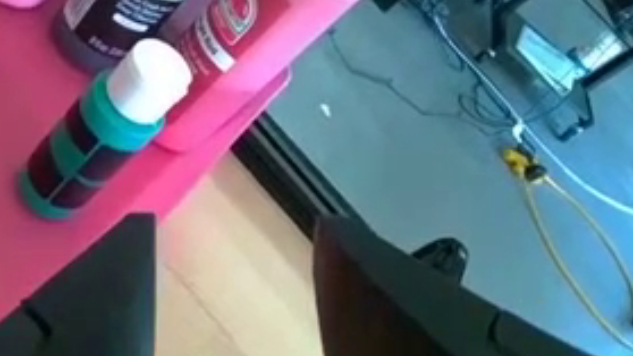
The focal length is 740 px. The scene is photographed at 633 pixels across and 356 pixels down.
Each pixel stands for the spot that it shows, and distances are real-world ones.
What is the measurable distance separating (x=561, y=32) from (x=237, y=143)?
10.925 feet

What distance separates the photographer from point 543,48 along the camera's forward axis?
3.235 metres

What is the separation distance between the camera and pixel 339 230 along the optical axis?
0.333 ft

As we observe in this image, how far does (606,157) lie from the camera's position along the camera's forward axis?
11.339ft

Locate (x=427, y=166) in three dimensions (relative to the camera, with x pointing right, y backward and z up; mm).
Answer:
(331, -2395, 40)

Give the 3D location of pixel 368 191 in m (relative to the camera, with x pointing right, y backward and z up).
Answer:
(0.134, -2.108, -0.034)

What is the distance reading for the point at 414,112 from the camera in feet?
8.308

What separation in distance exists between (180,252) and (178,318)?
0.119 feet

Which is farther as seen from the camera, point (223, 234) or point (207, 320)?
point (223, 234)

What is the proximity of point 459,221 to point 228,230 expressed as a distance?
200.8 cm

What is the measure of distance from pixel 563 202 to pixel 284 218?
2.644 meters

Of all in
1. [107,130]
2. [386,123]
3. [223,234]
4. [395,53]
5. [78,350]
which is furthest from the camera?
[395,53]

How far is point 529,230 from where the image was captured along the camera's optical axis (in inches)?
103.92

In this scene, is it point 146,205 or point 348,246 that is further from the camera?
point 146,205

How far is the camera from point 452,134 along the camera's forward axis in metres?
2.628

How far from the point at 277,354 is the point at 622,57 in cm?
326.5

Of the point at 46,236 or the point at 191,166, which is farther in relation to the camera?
the point at 191,166

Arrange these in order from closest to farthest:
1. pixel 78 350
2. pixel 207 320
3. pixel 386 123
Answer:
pixel 78 350, pixel 207 320, pixel 386 123

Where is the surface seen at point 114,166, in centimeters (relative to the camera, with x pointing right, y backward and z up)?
(-8.4, -30.0, 0.5)

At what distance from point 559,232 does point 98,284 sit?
282.7cm

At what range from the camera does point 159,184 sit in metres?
0.381

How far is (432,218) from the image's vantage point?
225.3 cm

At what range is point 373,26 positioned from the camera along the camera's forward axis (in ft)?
8.826
